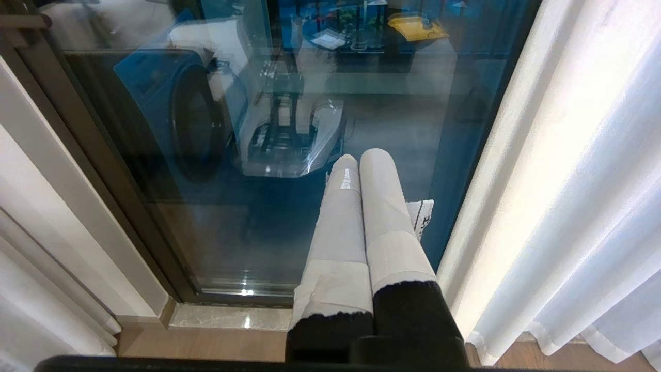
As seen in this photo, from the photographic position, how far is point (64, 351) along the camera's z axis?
100.2cm

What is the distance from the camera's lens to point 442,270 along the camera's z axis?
2.841 feet
